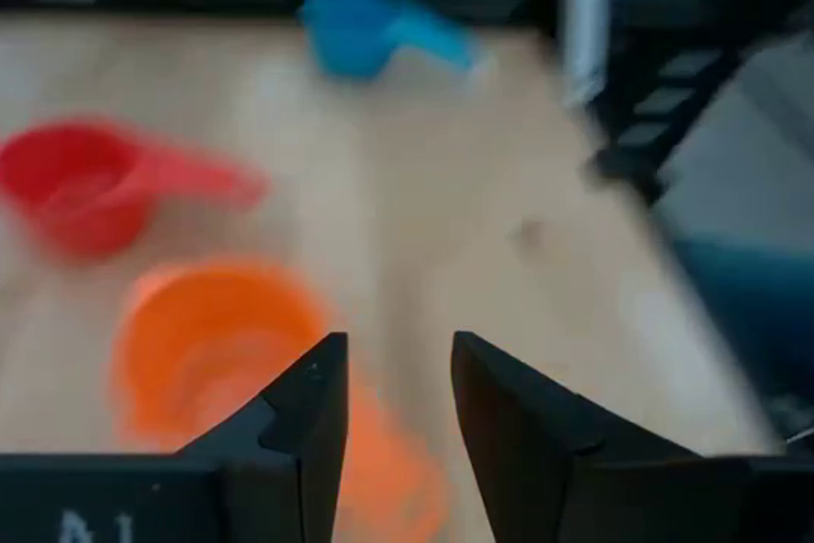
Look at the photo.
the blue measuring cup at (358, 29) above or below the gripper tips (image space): above
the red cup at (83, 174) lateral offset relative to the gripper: 16.8 cm left
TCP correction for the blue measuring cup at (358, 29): 1.0 cm left, 10.7 cm up
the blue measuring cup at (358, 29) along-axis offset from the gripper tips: 32.5 cm
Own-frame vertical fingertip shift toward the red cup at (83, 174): up
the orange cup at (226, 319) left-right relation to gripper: left
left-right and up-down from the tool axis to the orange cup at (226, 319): 7.1 cm left, 4.2 cm down
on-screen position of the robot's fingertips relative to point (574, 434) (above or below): above
